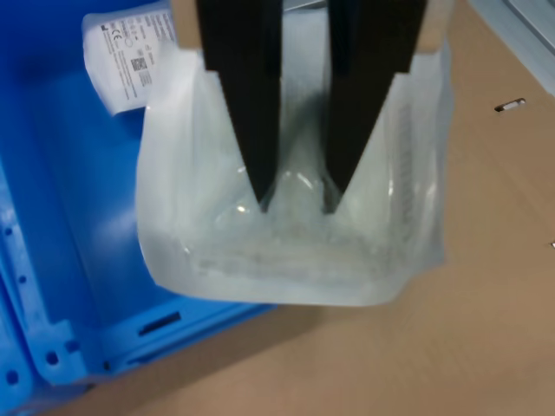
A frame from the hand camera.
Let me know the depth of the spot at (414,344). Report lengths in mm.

321 mm

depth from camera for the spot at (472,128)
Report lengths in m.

0.406 m

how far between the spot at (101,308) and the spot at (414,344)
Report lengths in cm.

18.4 cm

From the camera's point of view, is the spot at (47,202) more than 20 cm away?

Yes

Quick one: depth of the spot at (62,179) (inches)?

13.4 in

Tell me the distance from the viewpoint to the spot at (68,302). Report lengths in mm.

251 mm

